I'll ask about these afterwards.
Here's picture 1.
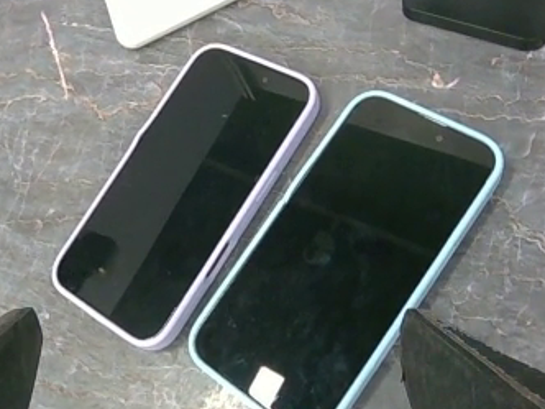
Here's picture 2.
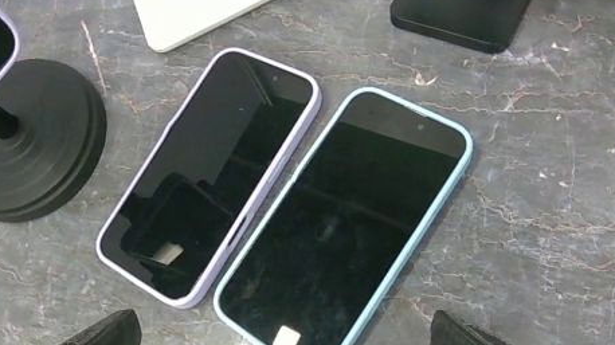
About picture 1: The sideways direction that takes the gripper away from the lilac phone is right.
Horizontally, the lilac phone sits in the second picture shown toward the left.
